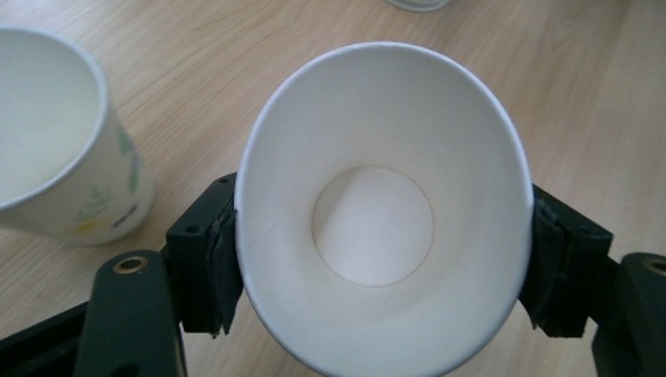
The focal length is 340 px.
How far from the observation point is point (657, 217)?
0.228 m

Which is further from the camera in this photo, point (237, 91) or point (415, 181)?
point (237, 91)

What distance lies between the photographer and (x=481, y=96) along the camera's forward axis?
3.27 inches

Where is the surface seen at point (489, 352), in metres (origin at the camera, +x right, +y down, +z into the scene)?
(0.083, 0.087, 0.179)

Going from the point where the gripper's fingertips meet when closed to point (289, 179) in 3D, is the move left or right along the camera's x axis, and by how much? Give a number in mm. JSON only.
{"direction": "left", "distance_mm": 23}

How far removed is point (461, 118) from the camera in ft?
0.298

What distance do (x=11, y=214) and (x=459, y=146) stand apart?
136 millimetres

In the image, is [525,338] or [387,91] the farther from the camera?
[525,338]

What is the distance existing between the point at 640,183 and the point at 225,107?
0.943 ft

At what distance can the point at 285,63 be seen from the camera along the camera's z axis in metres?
0.233

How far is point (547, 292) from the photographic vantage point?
73 mm

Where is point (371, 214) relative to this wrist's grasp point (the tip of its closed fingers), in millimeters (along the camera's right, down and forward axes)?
(5, 8, 20)

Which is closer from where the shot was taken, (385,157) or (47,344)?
(47,344)

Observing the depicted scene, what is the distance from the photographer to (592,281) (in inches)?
2.74

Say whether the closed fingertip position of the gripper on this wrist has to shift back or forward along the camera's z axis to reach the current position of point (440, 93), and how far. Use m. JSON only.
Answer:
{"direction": "back", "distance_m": 0.021}

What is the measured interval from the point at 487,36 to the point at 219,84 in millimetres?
211

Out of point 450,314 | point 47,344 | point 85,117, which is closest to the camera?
point 47,344

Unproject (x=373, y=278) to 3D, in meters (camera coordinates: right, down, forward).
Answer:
(0.014, 0.033, 0.124)

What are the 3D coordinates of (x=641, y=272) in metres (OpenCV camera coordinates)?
(0.056, 0.015, 0.062)

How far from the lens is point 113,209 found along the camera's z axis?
0.147 m

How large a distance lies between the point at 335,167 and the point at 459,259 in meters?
0.055

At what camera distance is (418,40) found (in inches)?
10.21

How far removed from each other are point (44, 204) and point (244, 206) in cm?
7.6

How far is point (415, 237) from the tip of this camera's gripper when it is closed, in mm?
30

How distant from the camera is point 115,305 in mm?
57

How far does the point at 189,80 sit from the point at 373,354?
202mm

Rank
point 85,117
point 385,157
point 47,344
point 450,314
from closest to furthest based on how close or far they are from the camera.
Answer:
point 47,344
point 450,314
point 385,157
point 85,117
